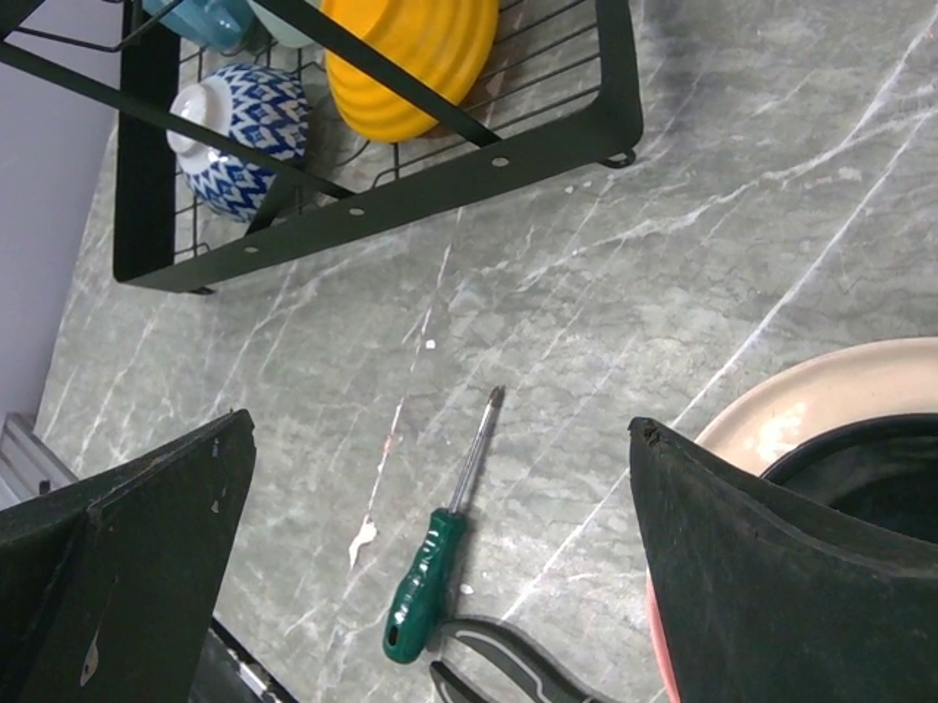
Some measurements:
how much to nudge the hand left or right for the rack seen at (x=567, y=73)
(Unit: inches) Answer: Best guess: 2.5 inches right.
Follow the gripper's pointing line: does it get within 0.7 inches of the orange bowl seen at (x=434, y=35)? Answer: nope
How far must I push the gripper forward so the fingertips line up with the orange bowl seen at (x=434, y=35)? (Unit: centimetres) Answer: 26.8 centimetres from the fingertips.
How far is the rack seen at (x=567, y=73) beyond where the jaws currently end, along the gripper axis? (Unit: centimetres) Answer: Something like 26.4 centimetres.
